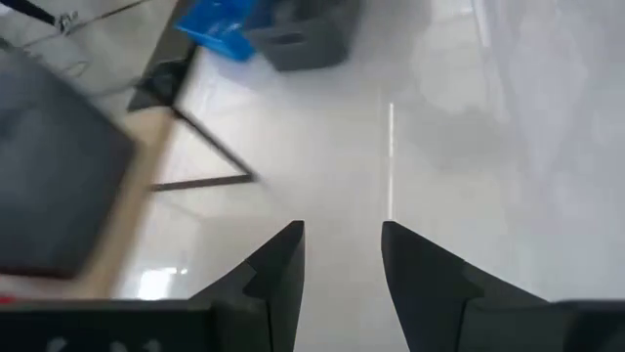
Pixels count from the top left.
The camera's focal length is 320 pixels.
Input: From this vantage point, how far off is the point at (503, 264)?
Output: 0.275 meters
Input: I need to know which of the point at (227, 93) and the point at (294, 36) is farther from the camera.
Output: the point at (227, 93)
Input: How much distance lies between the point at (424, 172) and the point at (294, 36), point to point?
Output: 0.242 meters
